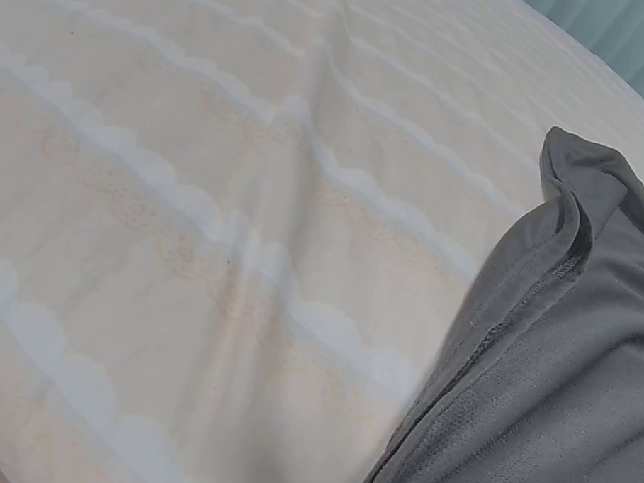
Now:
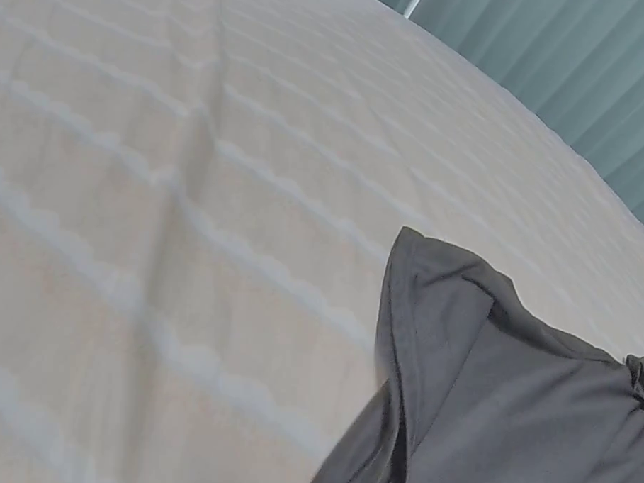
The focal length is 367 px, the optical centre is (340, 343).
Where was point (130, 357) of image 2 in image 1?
[294, 162]
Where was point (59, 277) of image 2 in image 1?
[219, 101]
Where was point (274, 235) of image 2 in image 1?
[414, 108]
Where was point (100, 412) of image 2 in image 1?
[264, 198]
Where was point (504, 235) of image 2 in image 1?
hidden
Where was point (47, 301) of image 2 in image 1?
[208, 115]
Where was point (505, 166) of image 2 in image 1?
[605, 113]
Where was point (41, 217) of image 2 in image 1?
[198, 62]
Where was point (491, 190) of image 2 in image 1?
[595, 127]
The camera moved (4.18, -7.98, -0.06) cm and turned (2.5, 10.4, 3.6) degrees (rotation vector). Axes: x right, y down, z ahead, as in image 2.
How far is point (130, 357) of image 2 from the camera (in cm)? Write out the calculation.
In image 1: (294, 162)
Lens distortion: too large to triangulate
Depth by eye ~ 15.4 cm
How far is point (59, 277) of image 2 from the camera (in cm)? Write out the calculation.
In image 1: (219, 101)
Lens distortion: too large to triangulate
Depth by eye ~ 15.5 cm
